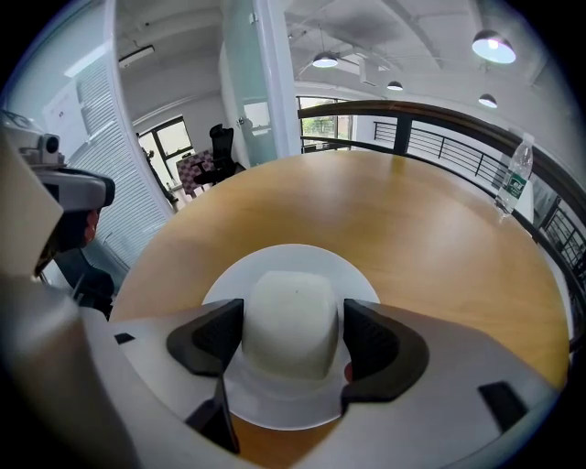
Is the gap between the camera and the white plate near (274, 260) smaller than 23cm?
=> yes
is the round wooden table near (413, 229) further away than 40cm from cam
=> no
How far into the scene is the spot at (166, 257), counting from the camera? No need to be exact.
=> 17cm
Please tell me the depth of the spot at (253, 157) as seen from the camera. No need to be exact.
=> 152cm
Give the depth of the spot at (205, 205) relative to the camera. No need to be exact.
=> 29cm
